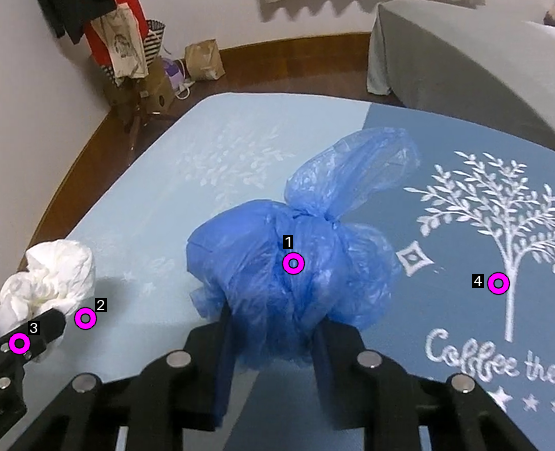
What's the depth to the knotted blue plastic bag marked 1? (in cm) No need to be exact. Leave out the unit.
11
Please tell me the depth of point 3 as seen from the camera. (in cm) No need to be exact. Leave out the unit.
11
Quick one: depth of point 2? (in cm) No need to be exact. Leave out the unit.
24
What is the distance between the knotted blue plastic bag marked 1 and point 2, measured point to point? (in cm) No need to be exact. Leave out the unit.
23
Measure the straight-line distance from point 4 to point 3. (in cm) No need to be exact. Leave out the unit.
32
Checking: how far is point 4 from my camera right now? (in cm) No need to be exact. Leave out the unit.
20
